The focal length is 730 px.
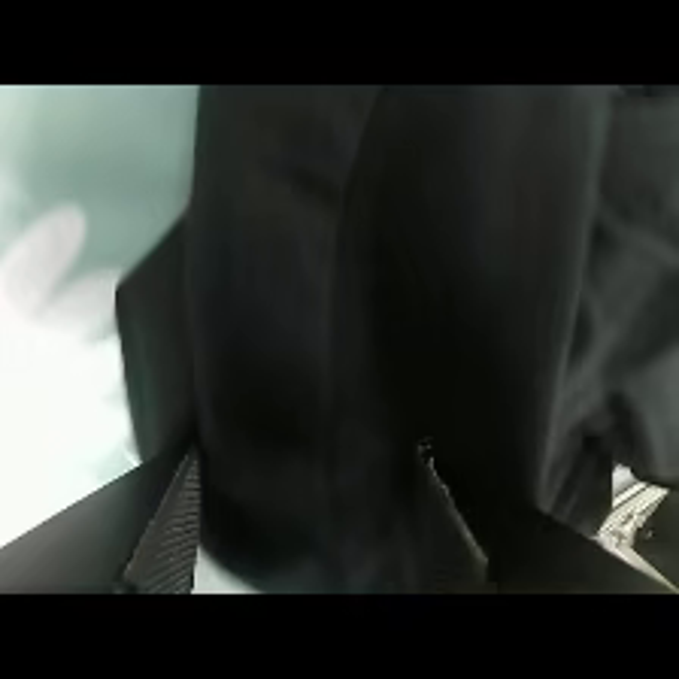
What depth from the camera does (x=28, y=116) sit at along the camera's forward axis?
0.510 feet

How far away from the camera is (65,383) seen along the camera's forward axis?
0.600 feet

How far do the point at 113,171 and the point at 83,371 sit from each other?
5.1 cm

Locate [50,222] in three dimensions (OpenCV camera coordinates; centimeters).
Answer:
(-6.1, -3.0, 16.7)

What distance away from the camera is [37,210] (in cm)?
16.4

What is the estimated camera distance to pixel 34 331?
0.173m

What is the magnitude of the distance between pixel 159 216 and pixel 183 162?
0.049 feet

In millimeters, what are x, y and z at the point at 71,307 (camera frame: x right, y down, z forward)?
(-60, -11, 178)

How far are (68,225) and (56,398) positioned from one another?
0.143 feet

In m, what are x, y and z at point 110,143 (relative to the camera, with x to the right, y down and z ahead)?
(-0.048, -0.049, 0.171)

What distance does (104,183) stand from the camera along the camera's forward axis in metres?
0.173

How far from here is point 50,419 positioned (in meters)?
0.184

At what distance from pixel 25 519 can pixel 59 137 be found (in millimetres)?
97

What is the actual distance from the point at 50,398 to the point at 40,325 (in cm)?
1.9

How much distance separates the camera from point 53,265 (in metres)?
0.171

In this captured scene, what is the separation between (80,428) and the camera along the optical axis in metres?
0.190

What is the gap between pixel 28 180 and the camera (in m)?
0.161

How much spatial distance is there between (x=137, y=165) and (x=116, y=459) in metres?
0.080
